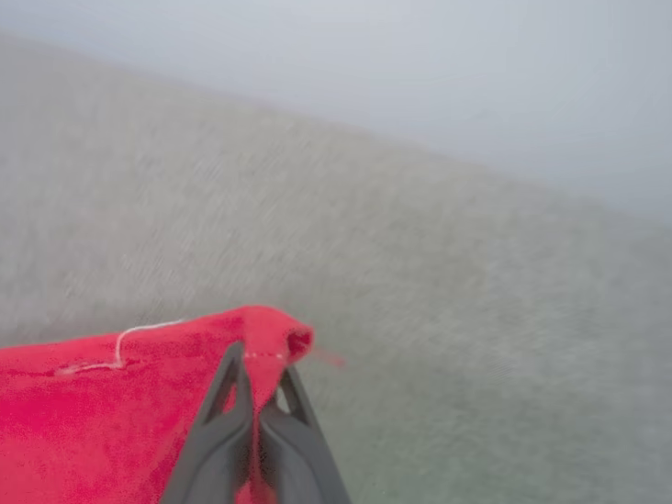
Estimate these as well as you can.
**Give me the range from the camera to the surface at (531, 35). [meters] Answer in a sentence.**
The surface at (531, 35) sits about 0.359 m away.

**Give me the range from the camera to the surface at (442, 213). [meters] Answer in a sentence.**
The surface at (442, 213) sits about 0.226 m away.

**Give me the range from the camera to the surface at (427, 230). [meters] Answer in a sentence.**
The surface at (427, 230) sits about 0.219 m away.

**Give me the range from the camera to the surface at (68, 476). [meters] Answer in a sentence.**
The surface at (68, 476) sits about 0.133 m away.

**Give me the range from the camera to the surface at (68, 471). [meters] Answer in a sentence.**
The surface at (68, 471) sits about 0.133 m away.

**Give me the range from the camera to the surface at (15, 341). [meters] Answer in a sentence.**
The surface at (15, 341) sits about 0.166 m away.

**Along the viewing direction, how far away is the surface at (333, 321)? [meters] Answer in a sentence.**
It's 0.187 m away.

